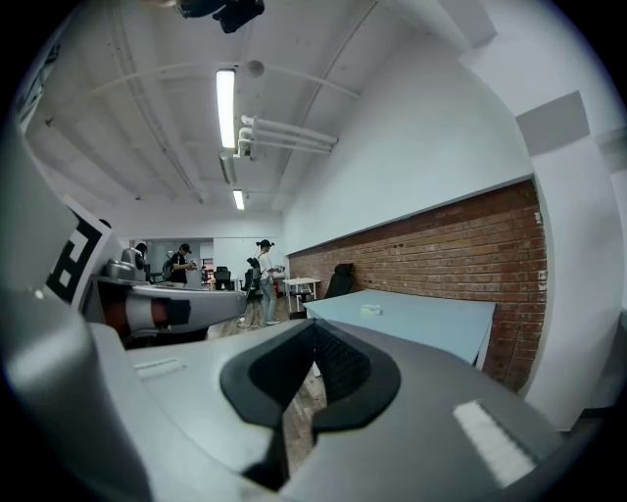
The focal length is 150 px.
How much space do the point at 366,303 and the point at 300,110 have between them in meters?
2.57

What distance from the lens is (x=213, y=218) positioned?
14.424 ft

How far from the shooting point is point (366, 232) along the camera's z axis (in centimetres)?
164.1

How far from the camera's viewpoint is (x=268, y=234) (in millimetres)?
4955

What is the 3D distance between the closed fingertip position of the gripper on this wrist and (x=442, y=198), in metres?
1.11

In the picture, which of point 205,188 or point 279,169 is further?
point 205,188

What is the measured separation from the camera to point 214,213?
441.9cm

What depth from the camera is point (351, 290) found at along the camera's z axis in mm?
1904

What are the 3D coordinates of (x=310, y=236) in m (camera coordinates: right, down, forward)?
(-0.129, -0.171, 2.858)

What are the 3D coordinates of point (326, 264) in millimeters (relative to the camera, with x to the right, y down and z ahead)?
(173, 323, 2552)

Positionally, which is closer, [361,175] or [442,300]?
[442,300]

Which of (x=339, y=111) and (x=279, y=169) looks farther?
(x=279, y=169)

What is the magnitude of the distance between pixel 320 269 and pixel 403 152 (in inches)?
87.61

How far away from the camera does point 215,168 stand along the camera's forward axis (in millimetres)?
2865

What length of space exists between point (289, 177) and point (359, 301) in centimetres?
313.5

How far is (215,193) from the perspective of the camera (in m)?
3.91

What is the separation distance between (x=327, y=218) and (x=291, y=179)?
6.006 feet

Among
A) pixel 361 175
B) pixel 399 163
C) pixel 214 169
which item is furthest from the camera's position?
pixel 214 169

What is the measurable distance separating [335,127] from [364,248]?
1817 mm

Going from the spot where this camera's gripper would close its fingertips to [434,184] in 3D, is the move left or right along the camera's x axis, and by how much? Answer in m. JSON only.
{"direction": "right", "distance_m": 0.796}

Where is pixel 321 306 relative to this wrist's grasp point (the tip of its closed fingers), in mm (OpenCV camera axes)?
(48, 436, 1035)

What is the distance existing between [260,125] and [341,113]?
1153mm

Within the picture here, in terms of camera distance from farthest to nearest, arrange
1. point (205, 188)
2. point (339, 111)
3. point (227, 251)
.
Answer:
1. point (227, 251)
2. point (205, 188)
3. point (339, 111)

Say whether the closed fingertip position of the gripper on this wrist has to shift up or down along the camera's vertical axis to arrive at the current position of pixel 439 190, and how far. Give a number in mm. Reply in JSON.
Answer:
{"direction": "up", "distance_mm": 413}

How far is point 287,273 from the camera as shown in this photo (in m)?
4.87

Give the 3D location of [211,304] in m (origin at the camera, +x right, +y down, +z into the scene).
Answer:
(-0.081, 0.045, 0.095)

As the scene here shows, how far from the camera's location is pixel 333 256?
92.01 inches
